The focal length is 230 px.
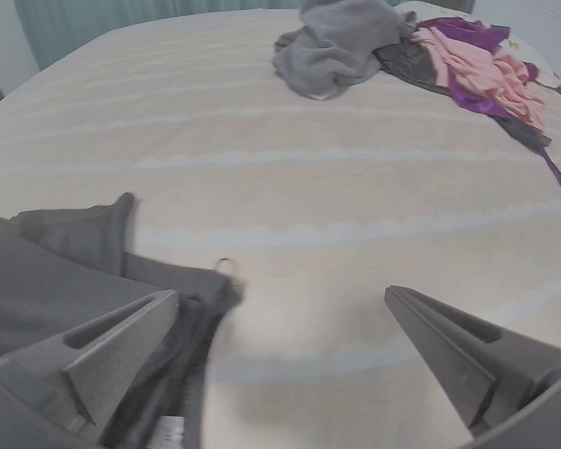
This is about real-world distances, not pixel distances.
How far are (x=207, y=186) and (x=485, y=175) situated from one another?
26.4cm

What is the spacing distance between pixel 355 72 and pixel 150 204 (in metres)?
0.30

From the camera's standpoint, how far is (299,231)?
5.98 inches

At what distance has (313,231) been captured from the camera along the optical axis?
152mm

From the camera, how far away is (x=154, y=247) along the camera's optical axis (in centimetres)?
14.4

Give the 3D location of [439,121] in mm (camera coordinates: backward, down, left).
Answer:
(-225, -118, -198)

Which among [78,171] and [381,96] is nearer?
[78,171]

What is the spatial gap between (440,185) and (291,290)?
155 millimetres

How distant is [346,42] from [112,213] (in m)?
0.32

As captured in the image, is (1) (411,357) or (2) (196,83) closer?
(1) (411,357)

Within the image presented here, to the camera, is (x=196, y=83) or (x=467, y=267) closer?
(x=467, y=267)

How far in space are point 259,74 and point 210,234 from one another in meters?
0.26

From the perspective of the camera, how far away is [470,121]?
0.750 feet

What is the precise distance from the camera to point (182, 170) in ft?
0.59

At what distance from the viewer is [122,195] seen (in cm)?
15.6

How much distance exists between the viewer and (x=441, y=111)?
23.9 cm

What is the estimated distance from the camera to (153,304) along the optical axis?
7.9 cm

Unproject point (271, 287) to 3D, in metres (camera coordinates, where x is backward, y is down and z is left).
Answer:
(-0.134, 0.037, 0.005)

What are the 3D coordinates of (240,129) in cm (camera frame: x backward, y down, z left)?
(-21.1, -9.4, 4.1)

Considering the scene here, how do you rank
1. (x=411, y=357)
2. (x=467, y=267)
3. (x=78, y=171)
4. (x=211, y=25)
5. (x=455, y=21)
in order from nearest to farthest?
1. (x=411, y=357)
2. (x=467, y=267)
3. (x=78, y=171)
4. (x=455, y=21)
5. (x=211, y=25)

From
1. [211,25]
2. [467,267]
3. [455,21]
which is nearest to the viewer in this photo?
[467,267]

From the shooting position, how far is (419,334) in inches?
2.80

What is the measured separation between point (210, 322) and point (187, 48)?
21.39 inches
